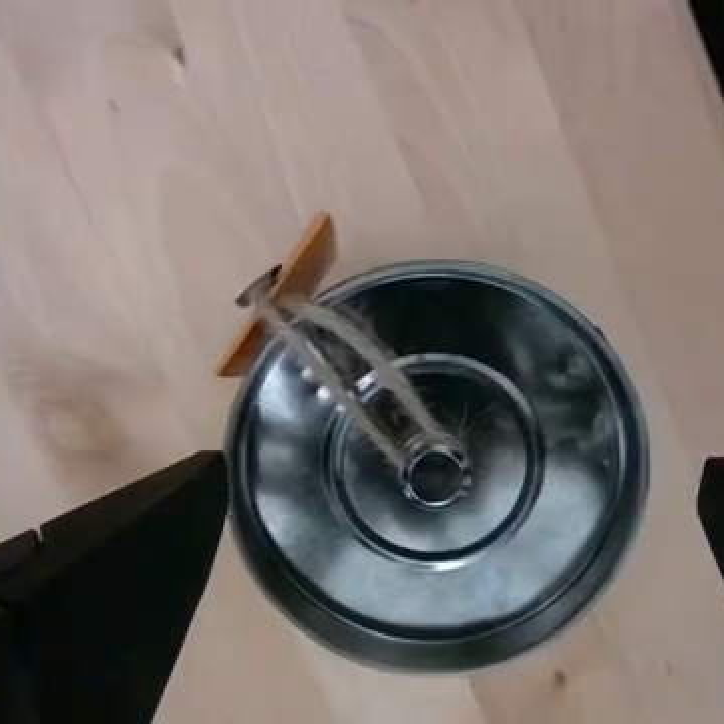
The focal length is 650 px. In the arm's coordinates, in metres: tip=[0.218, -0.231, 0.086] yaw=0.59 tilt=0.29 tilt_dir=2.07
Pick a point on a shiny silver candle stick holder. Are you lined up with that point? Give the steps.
Shiny silver candle stick holder: pixel (435, 473)
Where the gripper would land: (458, 478)
Gap right in the picture ≈ -0.004 m
Gap up in the picture ≈ 0.001 m
Picture right, in the arm's axes = (cos(yaw), sin(yaw)) = (cos(0.59), sin(0.59)) = (0.831, 0.556)
Picture up, in the arm's axes = (-sin(yaw), cos(yaw)) = (-0.556, 0.831)
Move = gap right × picture right + gap up × picture up = -0.004 × (0.831, 0.556) + 0.001 × (-0.556, 0.831) = (-0.004, -0.001) m
Goal = tip + move = (0.218, -0.231) + (-0.004, -0.001) = (0.214, -0.232) m
Distance to move = √((-0.004)² + (-0.001)²) = 0.004 m
Lined up (within 0.02 m)? 0.004 < 0.02, so yes
